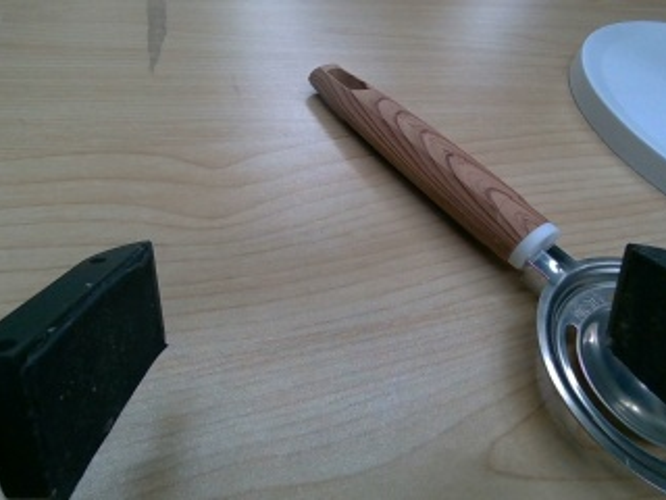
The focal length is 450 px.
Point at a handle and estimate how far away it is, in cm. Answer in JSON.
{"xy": [471, 192], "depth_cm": 14.9}
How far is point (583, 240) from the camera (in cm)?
16.9
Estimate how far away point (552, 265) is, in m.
0.140
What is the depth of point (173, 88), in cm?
19.1
